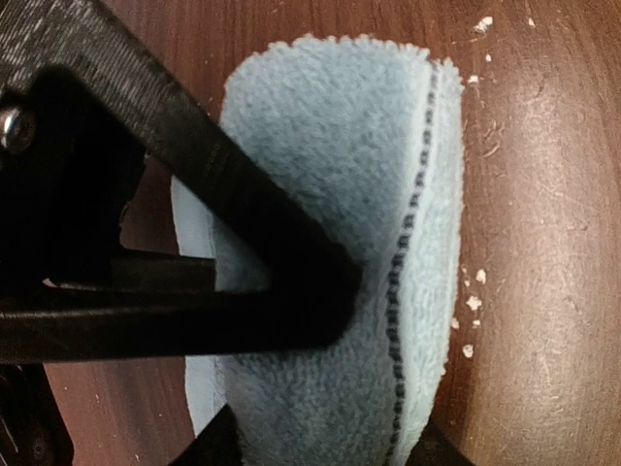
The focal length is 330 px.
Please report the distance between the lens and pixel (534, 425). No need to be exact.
8 centimeters.
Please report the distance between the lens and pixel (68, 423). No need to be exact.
19 centimeters.
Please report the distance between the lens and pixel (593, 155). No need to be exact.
7 centimeters.
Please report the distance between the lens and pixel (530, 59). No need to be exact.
8 centimeters.
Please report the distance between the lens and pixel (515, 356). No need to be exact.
8 centimeters.
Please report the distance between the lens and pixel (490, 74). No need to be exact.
8 centimeters.
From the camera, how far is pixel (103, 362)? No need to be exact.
16 centimeters.
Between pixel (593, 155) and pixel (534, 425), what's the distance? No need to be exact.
9 centimeters.
